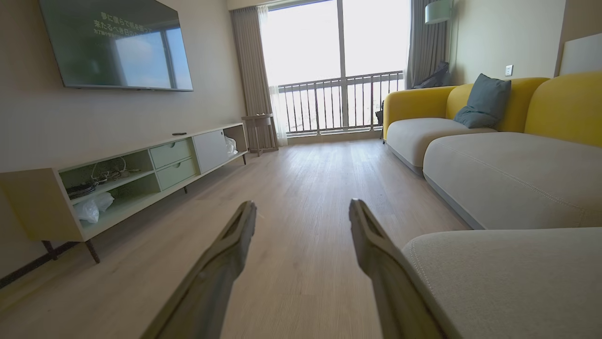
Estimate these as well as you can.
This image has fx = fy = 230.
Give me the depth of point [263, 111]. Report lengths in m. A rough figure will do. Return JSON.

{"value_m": 3.5}

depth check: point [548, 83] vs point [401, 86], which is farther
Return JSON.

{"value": "point [401, 86]"}

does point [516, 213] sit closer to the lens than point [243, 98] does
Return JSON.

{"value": true}

